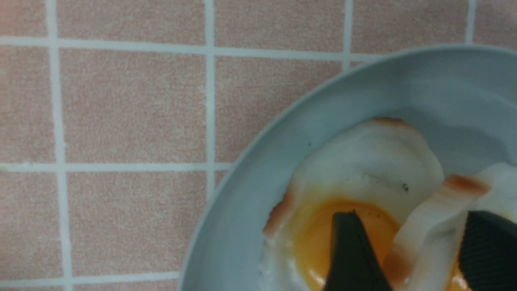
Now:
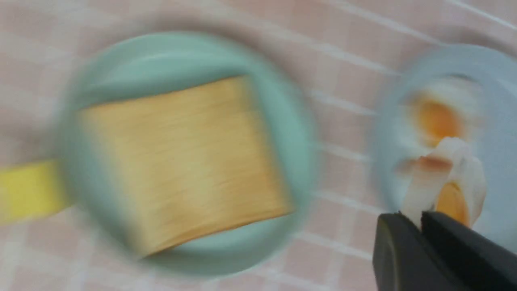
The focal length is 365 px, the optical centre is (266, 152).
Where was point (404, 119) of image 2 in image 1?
[276, 263]
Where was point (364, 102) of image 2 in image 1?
[180, 247]
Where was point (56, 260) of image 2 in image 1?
out of view
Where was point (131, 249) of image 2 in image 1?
out of view
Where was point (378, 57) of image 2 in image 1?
[176, 138]
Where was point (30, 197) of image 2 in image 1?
out of view
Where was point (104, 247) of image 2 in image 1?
out of view
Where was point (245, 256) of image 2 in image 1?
out of view
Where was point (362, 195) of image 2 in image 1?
out of view
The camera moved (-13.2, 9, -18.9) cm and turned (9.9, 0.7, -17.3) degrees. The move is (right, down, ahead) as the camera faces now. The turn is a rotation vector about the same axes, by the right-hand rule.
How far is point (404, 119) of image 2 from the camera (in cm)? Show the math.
Match in image 1: (276, 263)
Lens distortion: small
With the camera's turn undone = (276, 263) rotated by (-9.9, -0.7, 17.3) degrees = (226, 333)
Parallax in y = 333 − 119 = 214 px
Pixels from centre = 333 − 152 = 181 px
Depth = (focal length × move down − pixels from centre × move ahead) ÷ parallax = (365 × 9 − 181 × (-18.9)) ÷ 214 = (3285 − (-3420.9)) ÷ 214 = 6705.9 ÷ 214 = 31.3 cm
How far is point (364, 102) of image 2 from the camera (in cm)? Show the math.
Match in image 1: (180, 247)
Lens distortion: small
With the camera's turn undone = (180, 247) rotated by (-9.9, -0.7, 17.3) degrees = (135, 284)
Parallax in x = 135 − 364 = -229 px
Pixels from centre = 135 − 266 = -131 px
Depth = (focal length × move right − pixels from centre × move ahead) ÷ parallax = (365 × (-13.2) − (-131) × (-18.9)) ÷ (-229) = (-4818 − 2475.9) ÷ (-229) = -7293.9 ÷ (-229) = 31.9 cm
